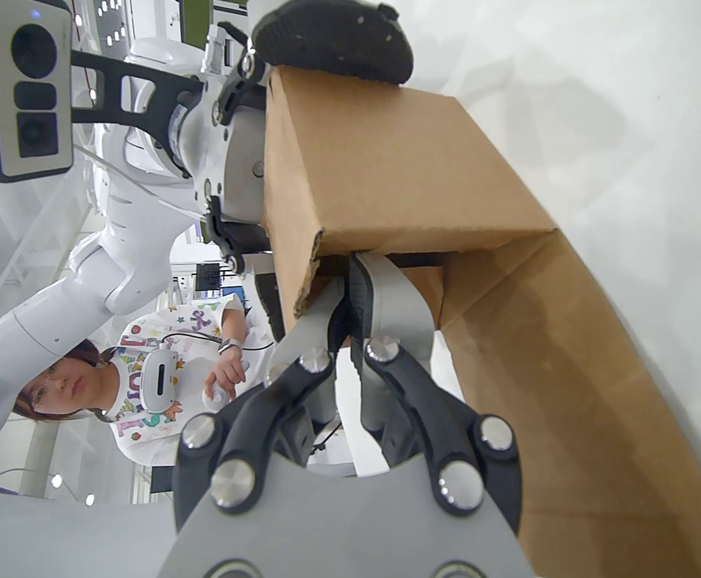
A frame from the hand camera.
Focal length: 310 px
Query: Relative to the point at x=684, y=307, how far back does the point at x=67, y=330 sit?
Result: 34.0 cm
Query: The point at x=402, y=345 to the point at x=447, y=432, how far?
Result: 3.1 cm
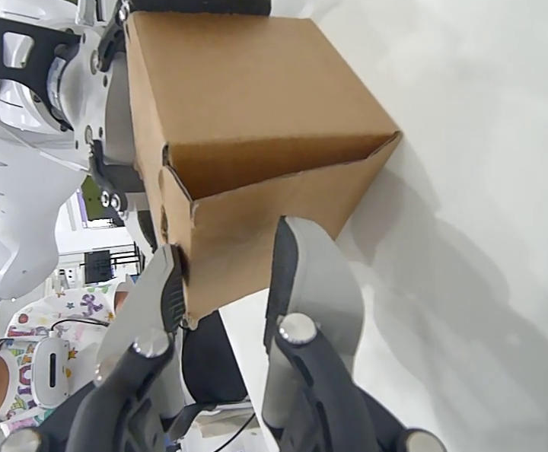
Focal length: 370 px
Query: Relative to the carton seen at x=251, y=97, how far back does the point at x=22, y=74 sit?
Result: 7.1 cm
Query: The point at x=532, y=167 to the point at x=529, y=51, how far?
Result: 3.2 cm
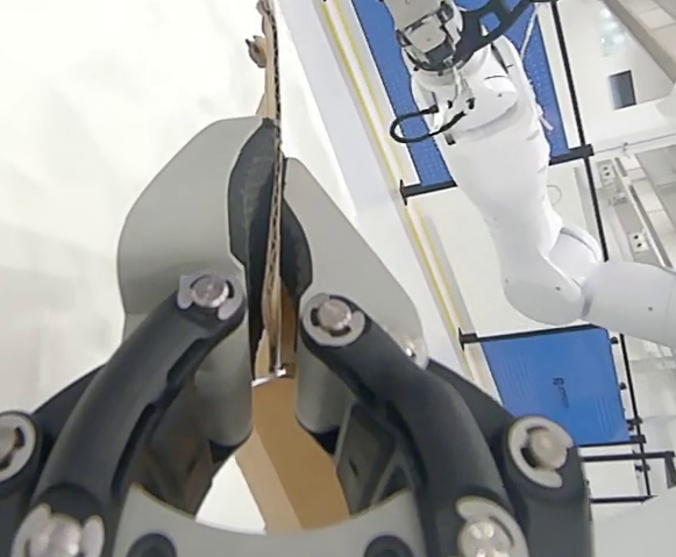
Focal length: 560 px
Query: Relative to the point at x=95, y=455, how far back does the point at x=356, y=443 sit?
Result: 2.3 cm
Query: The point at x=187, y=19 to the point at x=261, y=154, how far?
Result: 41.3 cm
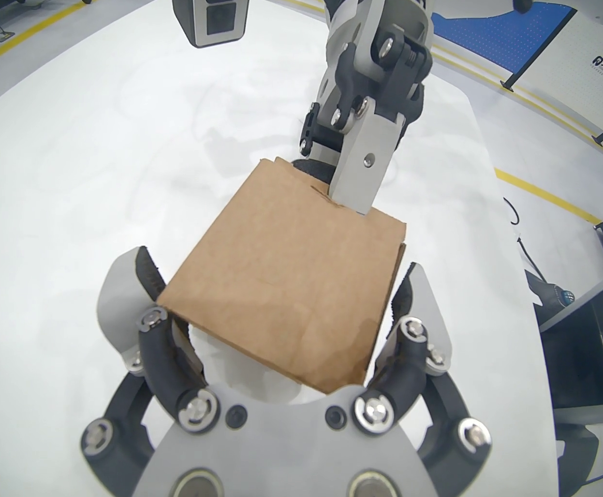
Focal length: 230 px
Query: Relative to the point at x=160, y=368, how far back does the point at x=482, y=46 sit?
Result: 219.6 cm
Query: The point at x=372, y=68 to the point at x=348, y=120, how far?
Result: 2.3 cm
